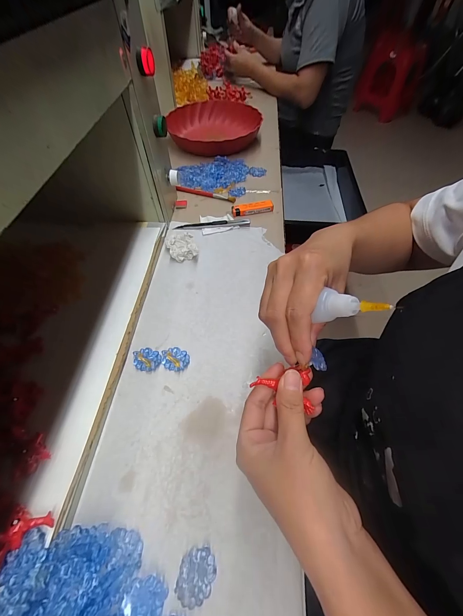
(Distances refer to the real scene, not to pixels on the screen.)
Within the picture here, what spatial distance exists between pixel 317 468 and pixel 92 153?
45.3 cm

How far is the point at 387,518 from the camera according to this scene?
231 millimetres

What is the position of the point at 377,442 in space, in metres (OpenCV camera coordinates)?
(0.145, 0.134, 0.256)

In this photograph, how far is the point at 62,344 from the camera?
335 mm

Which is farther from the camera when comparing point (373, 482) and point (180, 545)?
point (373, 482)

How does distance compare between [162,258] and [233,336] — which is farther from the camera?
[162,258]

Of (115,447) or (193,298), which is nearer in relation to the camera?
(115,447)

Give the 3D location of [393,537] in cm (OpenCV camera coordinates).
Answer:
(13.7, 19.4, 21.9)

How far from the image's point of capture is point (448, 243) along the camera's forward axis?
27.9cm

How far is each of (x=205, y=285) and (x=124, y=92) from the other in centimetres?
25.8

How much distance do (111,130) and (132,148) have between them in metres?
0.032

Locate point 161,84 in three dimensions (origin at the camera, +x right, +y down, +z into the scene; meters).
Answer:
(-0.181, -0.579, 0.669)

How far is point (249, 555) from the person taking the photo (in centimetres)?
23.2

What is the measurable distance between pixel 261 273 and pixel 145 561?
364 millimetres

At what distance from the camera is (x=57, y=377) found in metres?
0.310

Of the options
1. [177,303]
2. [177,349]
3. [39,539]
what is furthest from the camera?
[177,303]

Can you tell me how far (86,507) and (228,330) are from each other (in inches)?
9.45

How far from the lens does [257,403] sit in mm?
204

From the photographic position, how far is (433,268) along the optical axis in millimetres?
343

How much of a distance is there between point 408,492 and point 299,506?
0.375ft

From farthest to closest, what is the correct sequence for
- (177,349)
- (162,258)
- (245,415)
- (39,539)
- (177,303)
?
1. (162,258)
2. (177,303)
3. (177,349)
4. (39,539)
5. (245,415)

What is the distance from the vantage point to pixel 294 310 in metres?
0.184

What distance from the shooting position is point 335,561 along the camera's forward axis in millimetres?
140
